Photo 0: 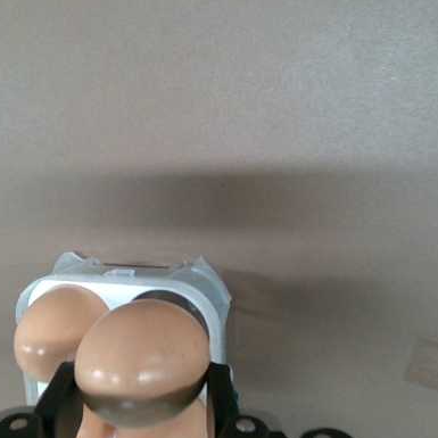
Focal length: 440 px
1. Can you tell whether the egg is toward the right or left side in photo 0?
Left.
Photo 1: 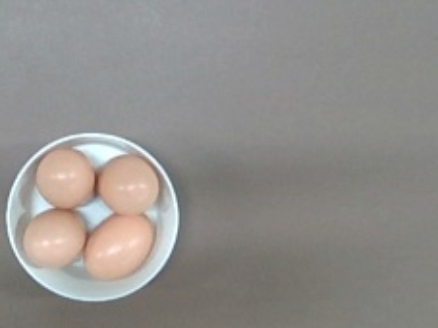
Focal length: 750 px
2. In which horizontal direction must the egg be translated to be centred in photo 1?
Right.
